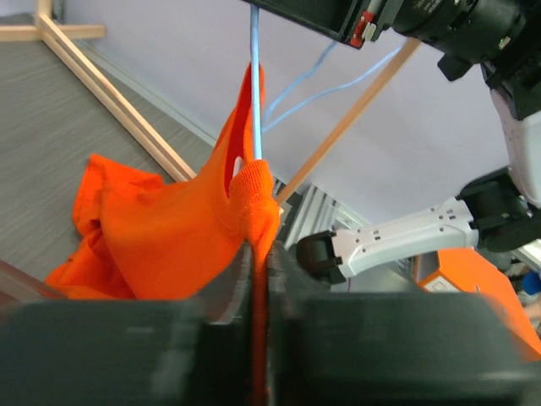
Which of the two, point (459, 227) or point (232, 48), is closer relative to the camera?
point (459, 227)

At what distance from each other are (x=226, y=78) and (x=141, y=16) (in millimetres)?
227

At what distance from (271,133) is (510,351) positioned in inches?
30.99

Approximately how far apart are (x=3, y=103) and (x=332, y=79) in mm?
592

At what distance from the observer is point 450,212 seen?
456 mm

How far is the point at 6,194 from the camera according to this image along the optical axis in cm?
46.7

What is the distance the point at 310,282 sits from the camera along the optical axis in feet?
0.322

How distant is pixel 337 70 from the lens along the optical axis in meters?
0.661

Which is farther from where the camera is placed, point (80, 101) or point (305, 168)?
point (80, 101)

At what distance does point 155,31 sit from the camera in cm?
73.3

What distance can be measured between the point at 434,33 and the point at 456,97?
46.3cm

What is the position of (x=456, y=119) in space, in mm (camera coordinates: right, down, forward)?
(361, -166, 642)

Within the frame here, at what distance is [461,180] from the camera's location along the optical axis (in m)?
0.713

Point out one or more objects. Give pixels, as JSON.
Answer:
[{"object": "light blue hanger", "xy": [254, 85]}]

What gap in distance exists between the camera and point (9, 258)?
423 mm

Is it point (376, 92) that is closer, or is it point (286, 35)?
point (376, 92)

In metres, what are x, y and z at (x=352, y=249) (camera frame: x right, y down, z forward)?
(0.120, 0.066, 0.492)

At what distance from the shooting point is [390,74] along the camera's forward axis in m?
0.347
